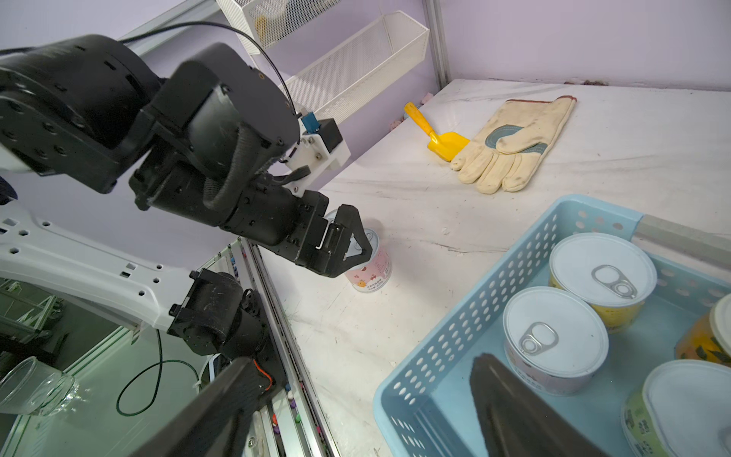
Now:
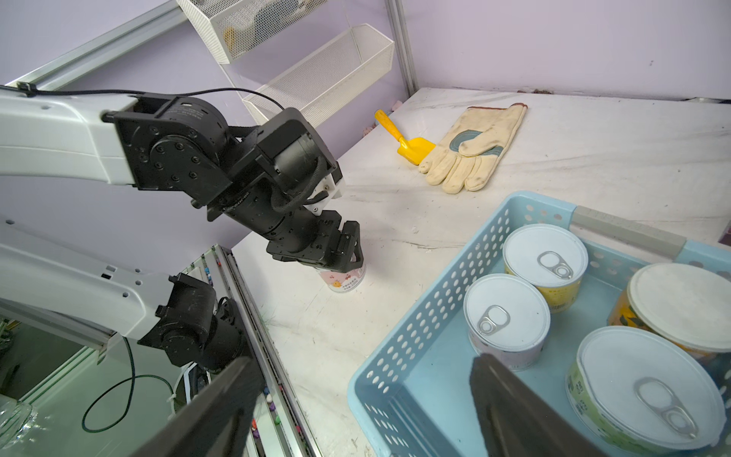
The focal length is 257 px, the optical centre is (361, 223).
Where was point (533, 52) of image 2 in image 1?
[586, 39]
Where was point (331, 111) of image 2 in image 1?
[359, 104]
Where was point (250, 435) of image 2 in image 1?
[271, 431]
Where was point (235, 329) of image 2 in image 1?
[258, 322]
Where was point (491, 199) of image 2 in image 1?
[533, 201]
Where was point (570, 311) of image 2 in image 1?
[627, 334]
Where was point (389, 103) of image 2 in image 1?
[419, 95]
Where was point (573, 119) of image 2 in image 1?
[631, 114]
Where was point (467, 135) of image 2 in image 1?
[506, 130]
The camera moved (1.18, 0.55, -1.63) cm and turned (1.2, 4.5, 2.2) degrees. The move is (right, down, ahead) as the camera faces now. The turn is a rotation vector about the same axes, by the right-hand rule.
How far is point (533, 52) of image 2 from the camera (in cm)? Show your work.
Match in image 1: (586, 39)
Lens distortion: small, but non-square pixels can throw off triangulation
Estimated depth ≈ 52.4 cm
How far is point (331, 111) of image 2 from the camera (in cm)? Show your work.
Match in image 1: (359, 104)
Lens distortion: small, but non-square pixels can throw off triangulation
Estimated depth ≈ 56.1 cm
